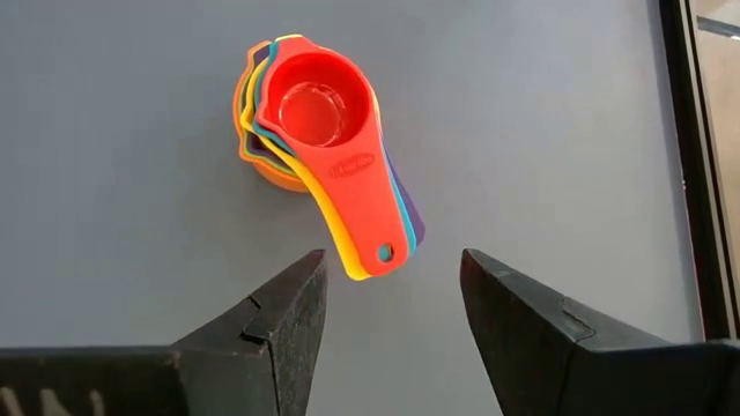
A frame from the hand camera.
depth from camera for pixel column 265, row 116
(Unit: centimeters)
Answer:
19 cm or so.
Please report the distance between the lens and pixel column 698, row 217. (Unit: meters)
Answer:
I'd say 0.34 m.
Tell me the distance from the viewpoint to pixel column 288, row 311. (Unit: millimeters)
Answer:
Roughly 70 mm from the viewpoint.
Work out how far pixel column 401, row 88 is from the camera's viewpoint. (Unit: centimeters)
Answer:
29 cm, roughly.
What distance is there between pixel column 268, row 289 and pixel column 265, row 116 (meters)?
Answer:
Roughly 0.13 m in a straight line.
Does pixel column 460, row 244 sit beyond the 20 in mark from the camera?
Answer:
no
